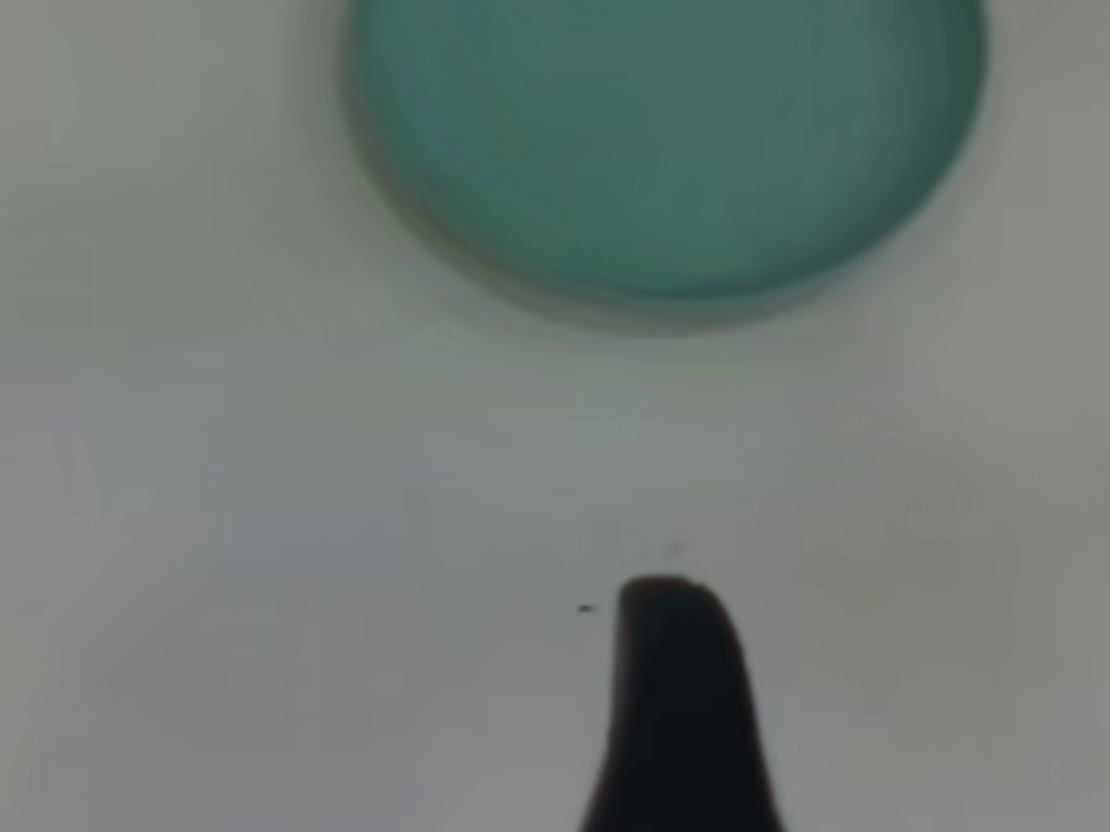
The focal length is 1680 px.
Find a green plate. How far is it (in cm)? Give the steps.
Location: (667, 6)
Endpoints: (353, 35), (984, 35)
Size in pixels = 984 − 353 = 631 px
True size ≈ 19.7 cm
Distance = focal length × true size / size in pixels = 1680 × 19.7 / 631 = 52.5 cm
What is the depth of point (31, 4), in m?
0.54
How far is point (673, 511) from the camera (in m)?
0.49
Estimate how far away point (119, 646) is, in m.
0.47
